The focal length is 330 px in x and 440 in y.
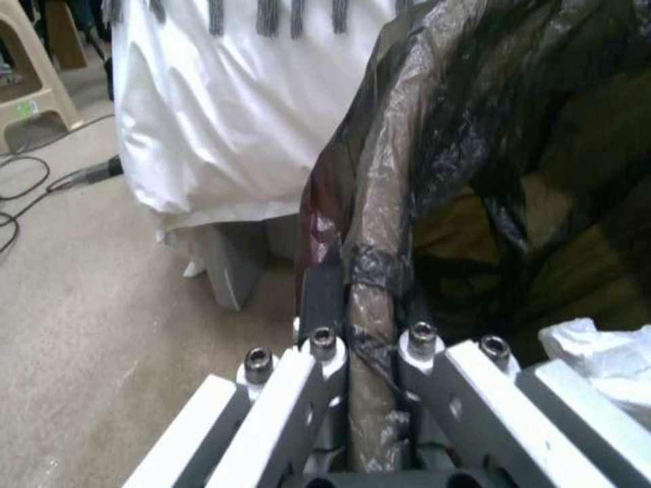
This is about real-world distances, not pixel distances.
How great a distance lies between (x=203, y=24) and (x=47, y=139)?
138.5 centimetres

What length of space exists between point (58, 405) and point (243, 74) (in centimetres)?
50.9

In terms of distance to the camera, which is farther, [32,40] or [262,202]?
[32,40]

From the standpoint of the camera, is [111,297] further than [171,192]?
Yes

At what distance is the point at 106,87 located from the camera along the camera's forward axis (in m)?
1.775

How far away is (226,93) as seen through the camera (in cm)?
35.3

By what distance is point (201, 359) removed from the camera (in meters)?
0.574

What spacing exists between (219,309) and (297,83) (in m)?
0.413

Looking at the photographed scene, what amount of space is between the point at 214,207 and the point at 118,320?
0.367m

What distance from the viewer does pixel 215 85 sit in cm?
35.4

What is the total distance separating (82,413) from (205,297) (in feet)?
0.789

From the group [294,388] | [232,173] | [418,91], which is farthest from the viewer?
[232,173]

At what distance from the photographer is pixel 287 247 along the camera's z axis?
654 millimetres

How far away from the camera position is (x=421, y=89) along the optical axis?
13.6 centimetres

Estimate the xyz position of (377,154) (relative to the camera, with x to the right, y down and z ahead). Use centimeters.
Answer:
(2.0, -2.6, 12.6)

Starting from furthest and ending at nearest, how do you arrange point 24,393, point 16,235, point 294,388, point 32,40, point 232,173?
point 32,40 → point 16,235 → point 24,393 → point 232,173 → point 294,388

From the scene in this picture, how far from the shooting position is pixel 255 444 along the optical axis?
7.0cm

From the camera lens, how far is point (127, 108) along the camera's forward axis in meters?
0.397

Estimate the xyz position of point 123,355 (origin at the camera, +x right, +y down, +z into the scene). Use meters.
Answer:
(-0.356, 0.146, 0.584)

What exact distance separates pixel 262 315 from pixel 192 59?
37.2 centimetres

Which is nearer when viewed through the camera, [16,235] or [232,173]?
[232,173]

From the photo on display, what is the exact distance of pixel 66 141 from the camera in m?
1.296

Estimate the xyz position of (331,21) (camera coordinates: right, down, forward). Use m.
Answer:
(0.008, -0.164, 0.320)
